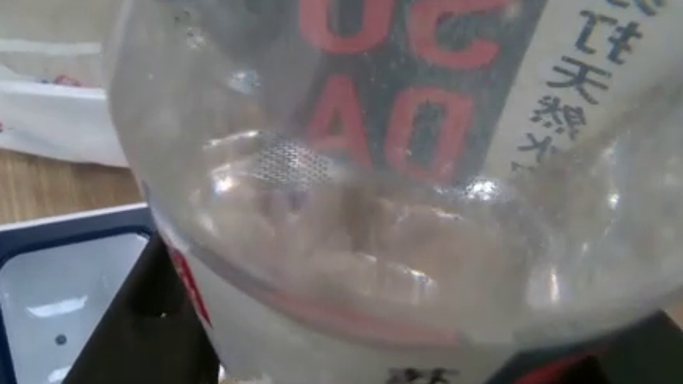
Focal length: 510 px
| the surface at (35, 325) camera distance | 19.4 cm |
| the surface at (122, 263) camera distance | 22.4 cm |
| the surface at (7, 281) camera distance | 19.4 cm |
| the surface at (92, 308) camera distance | 20.9 cm |
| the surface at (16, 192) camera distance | 26.4 cm |
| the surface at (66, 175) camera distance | 28.4 cm |
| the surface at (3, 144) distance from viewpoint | 26.0 cm |
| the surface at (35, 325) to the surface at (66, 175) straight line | 11.7 cm |
